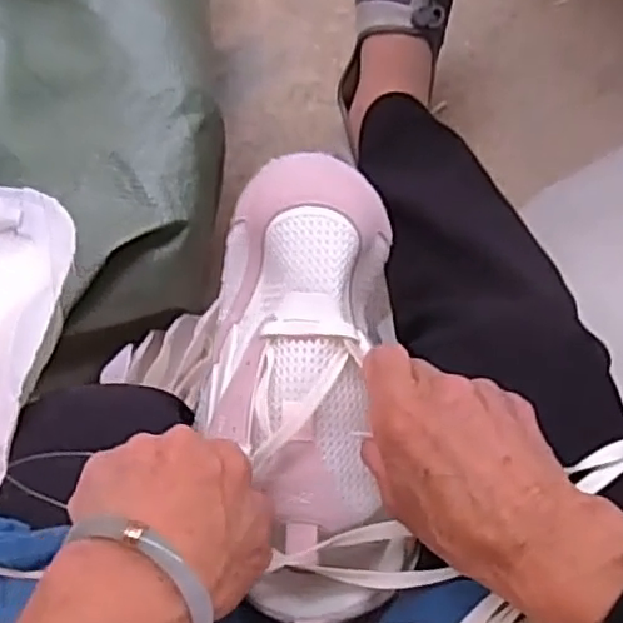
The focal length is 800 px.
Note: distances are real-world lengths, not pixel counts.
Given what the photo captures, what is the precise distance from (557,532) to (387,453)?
0.075 m

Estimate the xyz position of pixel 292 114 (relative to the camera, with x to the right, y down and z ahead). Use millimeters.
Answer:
(-20, -197, 837)

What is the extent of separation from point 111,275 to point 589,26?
21.02 inches

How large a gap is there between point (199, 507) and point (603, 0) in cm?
72.3

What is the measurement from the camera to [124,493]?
12.37 inches

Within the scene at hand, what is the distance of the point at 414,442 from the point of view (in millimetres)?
321

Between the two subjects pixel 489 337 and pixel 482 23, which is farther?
pixel 482 23

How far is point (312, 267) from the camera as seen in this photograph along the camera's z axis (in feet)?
1.308

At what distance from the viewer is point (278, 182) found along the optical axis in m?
0.417

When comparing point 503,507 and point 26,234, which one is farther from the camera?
point 26,234

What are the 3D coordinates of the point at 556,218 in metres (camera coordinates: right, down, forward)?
(0.226, -0.084, 0.750)

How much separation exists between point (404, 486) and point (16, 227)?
26.7 centimetres

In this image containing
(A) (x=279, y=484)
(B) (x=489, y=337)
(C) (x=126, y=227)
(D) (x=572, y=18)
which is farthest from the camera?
(D) (x=572, y=18)

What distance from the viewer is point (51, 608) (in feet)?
0.896

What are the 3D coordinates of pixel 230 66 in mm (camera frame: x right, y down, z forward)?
(-85, -253, 870)

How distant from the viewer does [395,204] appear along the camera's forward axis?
0.544 meters

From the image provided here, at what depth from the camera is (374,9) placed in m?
0.696

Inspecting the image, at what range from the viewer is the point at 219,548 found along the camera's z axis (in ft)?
1.007

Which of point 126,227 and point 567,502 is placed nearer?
point 567,502

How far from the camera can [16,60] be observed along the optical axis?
28.47 inches

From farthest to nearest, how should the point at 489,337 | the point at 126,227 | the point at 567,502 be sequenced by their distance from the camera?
1. the point at 126,227
2. the point at 489,337
3. the point at 567,502

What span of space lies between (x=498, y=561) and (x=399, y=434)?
0.207ft

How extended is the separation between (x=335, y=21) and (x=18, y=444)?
609 millimetres
